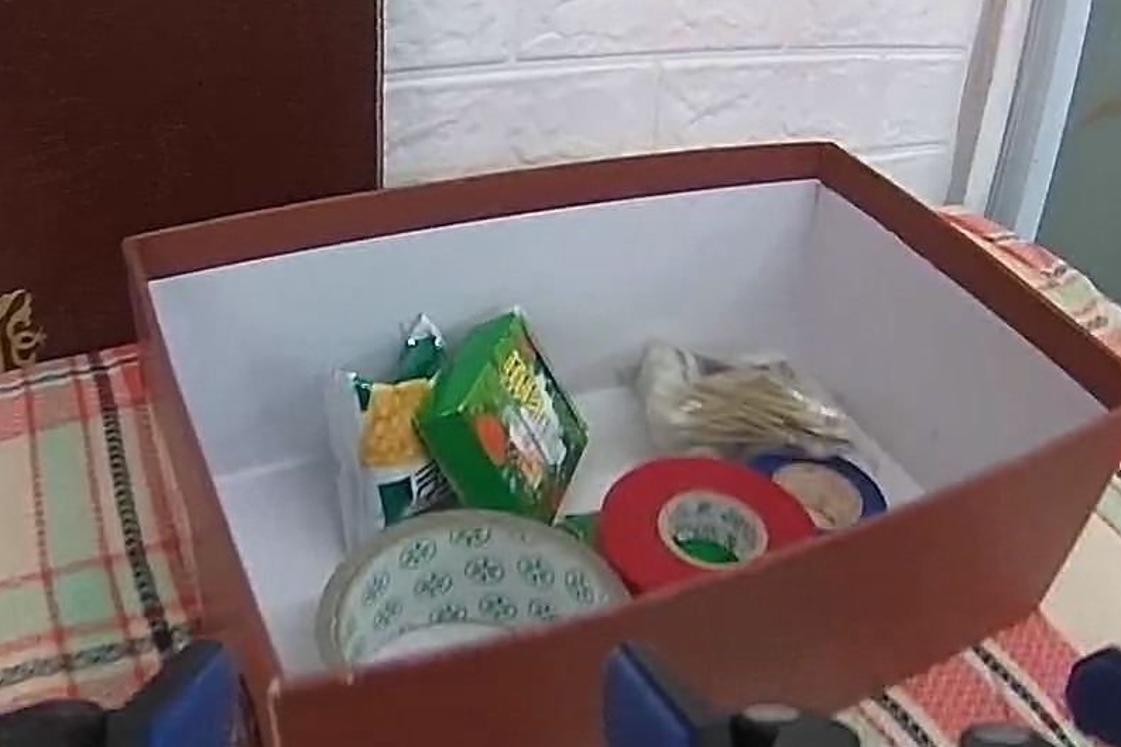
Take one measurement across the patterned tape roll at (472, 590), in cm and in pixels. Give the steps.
Physical span ≈ 7.7 cm
Opposite edges: (316, 610), (589, 545)
Span in pixels = √((589 - 316)² + (610 - 545)²) = 281 px
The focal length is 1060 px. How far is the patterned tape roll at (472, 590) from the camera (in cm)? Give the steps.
Distance = focal length · physical span / span in pixels = 1060 · 7.7 / 281 = 29.0 cm
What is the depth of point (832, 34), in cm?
56.2
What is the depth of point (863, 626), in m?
0.254
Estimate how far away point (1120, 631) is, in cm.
31.5
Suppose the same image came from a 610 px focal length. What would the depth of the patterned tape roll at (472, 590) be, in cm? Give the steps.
Distance = focal length · physical span / span in pixels = 610 · 7.7 / 281 = 16.7 cm
